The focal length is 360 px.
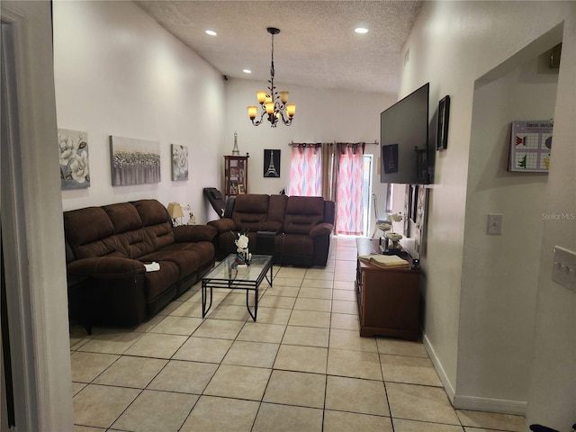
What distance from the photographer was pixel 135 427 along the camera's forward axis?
6.62 feet

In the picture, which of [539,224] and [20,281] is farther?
[539,224]

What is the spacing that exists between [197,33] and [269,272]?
11.7 feet

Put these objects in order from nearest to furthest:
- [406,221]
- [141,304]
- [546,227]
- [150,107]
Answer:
1. [546,227]
2. [141,304]
3. [406,221]
4. [150,107]

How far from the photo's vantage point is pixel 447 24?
258 centimetres

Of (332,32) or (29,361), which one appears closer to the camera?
(29,361)

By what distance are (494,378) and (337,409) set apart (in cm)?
97

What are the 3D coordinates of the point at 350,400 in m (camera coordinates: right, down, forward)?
(0.39, 1.16, 2.29)

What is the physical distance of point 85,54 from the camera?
364cm

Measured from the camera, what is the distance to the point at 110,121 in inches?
162

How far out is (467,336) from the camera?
2158mm

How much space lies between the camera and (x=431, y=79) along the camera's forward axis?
9.99ft

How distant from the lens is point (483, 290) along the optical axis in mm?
2115

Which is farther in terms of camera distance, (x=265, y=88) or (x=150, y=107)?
(x=265, y=88)

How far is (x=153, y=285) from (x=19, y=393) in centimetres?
180

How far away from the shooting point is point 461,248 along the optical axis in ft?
7.07

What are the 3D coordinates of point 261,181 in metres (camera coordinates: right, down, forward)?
(-0.59, -0.77, 8.03)

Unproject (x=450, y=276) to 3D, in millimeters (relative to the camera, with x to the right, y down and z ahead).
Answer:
(1060, 396, 2369)

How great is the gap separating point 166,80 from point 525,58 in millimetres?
4870

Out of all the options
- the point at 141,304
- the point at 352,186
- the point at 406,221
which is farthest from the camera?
the point at 352,186

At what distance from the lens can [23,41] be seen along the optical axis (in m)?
1.36

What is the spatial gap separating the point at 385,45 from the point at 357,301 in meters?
3.22

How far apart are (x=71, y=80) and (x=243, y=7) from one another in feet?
6.43
